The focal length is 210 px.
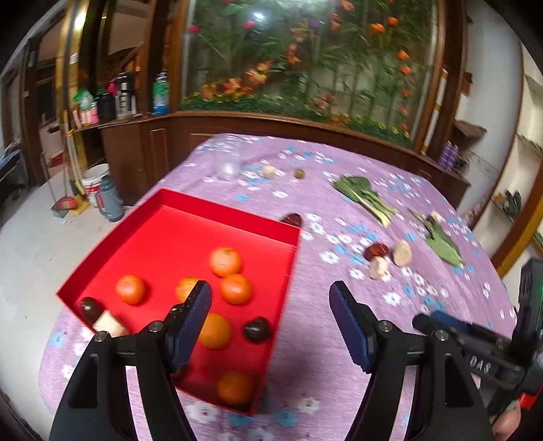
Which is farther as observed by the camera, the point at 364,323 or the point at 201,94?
the point at 201,94

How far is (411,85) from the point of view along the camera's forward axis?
0.976 meters

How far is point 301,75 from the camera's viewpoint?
1.062 m

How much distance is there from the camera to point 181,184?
0.388 meters

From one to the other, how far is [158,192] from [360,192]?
409mm

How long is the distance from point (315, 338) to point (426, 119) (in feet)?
5.426

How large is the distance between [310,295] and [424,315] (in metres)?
0.137

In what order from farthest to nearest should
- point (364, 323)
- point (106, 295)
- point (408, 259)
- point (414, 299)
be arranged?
point (408, 259) → point (414, 299) → point (106, 295) → point (364, 323)

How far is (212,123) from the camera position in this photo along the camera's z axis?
47.74 inches

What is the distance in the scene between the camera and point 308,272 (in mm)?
269

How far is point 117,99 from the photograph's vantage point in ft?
3.432

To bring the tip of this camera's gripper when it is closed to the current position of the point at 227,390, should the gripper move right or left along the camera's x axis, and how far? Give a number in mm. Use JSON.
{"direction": "left", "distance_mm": 33}

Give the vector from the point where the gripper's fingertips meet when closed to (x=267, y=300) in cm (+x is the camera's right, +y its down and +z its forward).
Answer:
(-0.3, 4.6, 9.6)

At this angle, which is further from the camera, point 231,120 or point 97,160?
point 97,160

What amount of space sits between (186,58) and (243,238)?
1451 mm

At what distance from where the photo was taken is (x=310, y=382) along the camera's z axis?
0.516 ft

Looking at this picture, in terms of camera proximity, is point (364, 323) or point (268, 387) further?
point (268, 387)

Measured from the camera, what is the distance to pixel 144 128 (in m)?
1.097

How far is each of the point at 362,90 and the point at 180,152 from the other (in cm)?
136.2

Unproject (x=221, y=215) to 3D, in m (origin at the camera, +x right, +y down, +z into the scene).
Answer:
(-0.074, -0.019, 0.302)

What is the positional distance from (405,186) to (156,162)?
4.972ft

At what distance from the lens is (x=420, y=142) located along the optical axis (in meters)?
1.163

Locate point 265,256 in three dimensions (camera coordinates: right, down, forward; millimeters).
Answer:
(-7, 37, 277)

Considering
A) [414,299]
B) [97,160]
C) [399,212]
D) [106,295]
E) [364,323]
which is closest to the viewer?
[364,323]

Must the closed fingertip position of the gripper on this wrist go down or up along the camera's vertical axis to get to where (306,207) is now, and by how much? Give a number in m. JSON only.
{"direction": "up", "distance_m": 0.075}

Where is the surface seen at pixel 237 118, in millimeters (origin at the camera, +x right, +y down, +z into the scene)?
(-217, -701, 1190)

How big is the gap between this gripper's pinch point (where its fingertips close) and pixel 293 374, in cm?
11.1
